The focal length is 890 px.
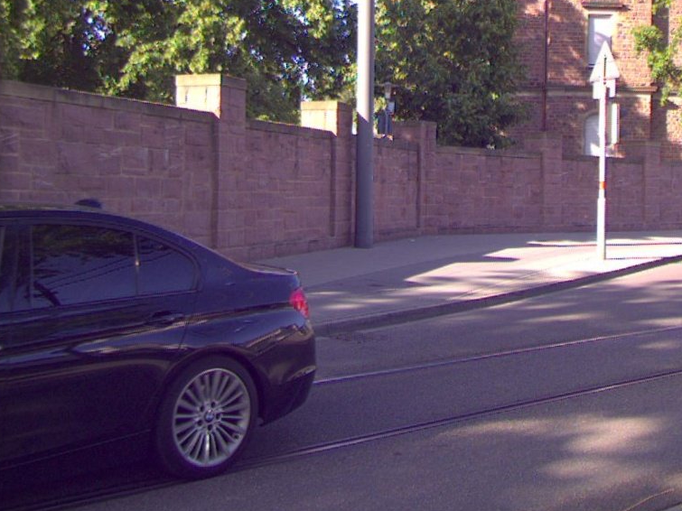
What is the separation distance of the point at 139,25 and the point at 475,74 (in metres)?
13.9

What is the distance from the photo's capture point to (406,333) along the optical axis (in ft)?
29.3

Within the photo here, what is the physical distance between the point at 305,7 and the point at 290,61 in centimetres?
716

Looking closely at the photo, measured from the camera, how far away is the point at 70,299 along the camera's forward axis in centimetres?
459

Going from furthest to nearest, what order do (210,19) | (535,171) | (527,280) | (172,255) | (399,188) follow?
(210,19) > (535,171) > (399,188) > (527,280) > (172,255)

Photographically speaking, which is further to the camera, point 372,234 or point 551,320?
point 372,234

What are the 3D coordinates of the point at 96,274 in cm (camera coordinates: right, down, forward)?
(-126, 9, 467)

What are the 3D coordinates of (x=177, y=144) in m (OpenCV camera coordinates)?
(-2.23, -1.47, 12.20)

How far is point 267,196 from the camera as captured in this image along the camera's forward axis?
14593 mm

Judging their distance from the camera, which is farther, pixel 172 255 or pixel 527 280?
pixel 527 280

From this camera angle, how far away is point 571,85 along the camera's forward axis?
139ft

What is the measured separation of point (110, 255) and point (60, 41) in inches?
1350

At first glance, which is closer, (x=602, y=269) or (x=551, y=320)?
(x=551, y=320)

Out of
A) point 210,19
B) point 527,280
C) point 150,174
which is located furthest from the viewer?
point 210,19

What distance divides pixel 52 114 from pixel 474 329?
5.16 meters

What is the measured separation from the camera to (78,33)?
37850mm

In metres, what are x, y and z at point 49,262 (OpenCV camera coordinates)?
(-1.53, 0.03, 4.76)

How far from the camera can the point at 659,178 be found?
91.4 feet

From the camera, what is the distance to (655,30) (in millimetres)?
38295

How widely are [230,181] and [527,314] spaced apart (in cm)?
521

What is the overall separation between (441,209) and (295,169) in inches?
285

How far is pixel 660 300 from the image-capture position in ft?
37.2

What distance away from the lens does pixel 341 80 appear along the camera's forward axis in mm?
33962
